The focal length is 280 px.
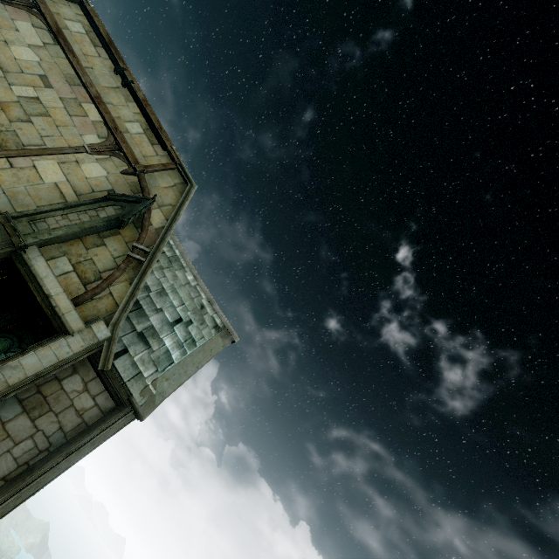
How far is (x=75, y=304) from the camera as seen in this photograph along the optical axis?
7910mm

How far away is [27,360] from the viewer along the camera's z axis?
6812mm

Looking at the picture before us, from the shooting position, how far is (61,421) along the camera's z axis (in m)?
7.26

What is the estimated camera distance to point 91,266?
8.59 metres

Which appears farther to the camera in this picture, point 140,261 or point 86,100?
point 86,100

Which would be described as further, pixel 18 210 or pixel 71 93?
pixel 71 93

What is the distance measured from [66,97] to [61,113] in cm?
82

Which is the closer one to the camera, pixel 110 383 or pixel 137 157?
pixel 110 383

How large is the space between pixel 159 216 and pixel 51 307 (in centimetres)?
465

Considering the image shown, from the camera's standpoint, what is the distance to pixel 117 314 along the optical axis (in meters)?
8.47

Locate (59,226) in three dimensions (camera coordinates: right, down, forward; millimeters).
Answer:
(-6306, -1517, 8023)

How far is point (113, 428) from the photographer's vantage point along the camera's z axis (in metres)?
7.84

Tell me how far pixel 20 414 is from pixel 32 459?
1.12 meters

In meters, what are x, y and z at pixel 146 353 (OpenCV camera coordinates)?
(-4.42, 2.45, 9.27)

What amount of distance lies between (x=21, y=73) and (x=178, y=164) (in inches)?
209

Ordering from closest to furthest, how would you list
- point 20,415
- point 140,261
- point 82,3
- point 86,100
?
point 20,415 < point 140,261 < point 86,100 < point 82,3

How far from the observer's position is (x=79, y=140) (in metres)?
9.61

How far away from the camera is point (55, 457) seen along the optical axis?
6.87 meters

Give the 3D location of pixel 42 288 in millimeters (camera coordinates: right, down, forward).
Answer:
(-6314, 244, 7441)

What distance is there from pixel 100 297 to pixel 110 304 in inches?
13.9

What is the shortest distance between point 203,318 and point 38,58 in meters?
10.9

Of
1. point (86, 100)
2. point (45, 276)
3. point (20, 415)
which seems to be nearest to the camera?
point (20, 415)

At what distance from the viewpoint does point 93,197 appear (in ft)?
30.5
